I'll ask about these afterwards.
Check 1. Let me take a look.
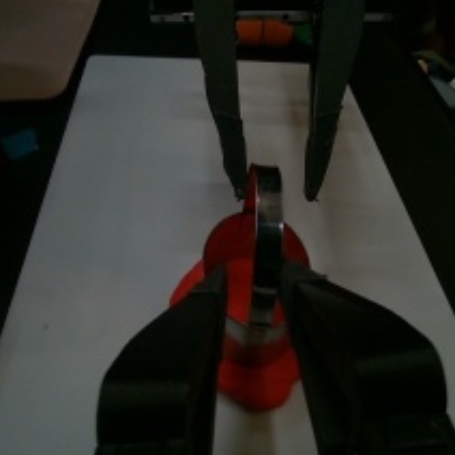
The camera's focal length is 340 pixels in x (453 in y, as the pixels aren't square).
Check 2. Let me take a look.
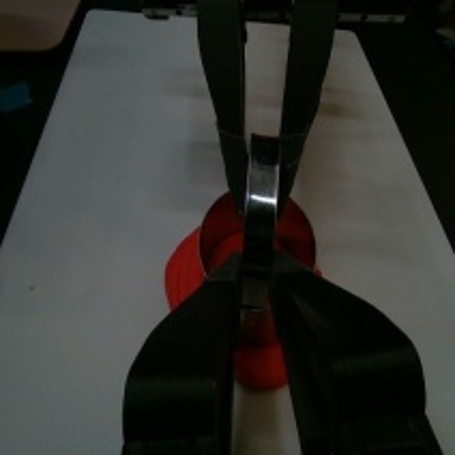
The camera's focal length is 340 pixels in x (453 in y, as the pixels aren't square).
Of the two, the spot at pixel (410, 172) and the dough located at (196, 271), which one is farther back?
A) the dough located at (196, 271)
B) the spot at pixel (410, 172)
B)

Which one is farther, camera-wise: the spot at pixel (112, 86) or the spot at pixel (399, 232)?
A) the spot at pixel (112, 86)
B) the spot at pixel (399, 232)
A)

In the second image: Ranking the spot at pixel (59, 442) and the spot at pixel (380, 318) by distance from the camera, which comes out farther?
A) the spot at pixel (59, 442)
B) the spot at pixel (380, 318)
A)

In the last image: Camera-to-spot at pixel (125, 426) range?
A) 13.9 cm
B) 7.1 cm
B)

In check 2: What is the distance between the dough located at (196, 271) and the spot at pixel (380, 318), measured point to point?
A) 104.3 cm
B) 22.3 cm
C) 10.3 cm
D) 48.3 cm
C)

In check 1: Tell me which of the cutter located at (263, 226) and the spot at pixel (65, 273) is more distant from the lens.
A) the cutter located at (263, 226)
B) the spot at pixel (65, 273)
B)

